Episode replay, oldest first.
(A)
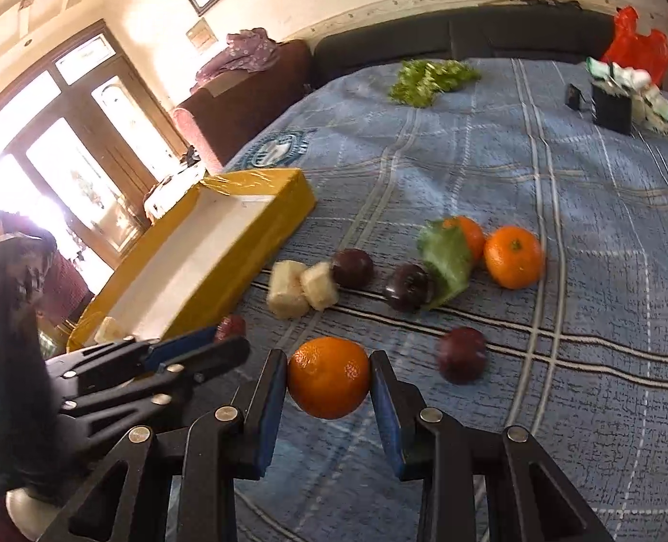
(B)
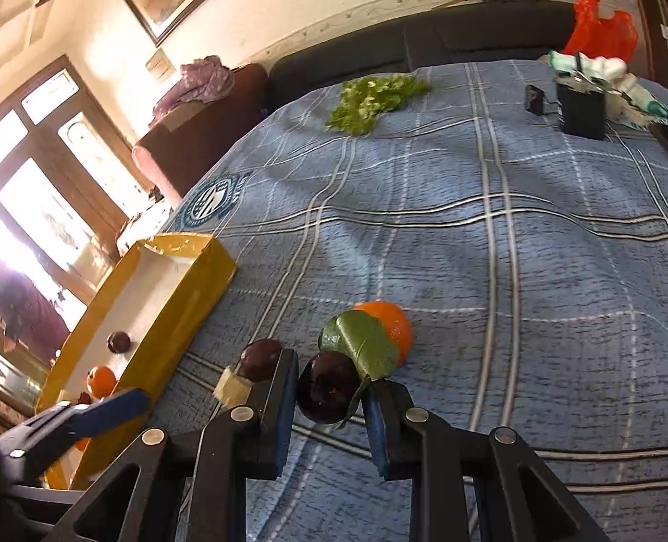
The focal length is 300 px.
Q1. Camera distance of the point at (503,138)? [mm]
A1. approx. 220 mm

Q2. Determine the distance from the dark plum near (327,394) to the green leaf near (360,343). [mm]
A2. approx. 24 mm

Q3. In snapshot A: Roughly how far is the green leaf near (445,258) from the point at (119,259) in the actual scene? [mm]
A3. approx. 3301 mm

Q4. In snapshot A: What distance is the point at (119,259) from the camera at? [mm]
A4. approx. 2513 mm

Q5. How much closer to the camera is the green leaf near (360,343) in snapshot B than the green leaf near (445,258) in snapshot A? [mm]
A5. 50 mm

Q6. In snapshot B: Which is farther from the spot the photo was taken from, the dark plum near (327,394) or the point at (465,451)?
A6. the dark plum near (327,394)

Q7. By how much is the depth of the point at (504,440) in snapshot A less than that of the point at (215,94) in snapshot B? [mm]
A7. 1112 mm

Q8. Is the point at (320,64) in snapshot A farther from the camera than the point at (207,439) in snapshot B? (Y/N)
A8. Y

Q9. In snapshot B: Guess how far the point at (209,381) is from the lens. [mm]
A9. approx. 192 mm

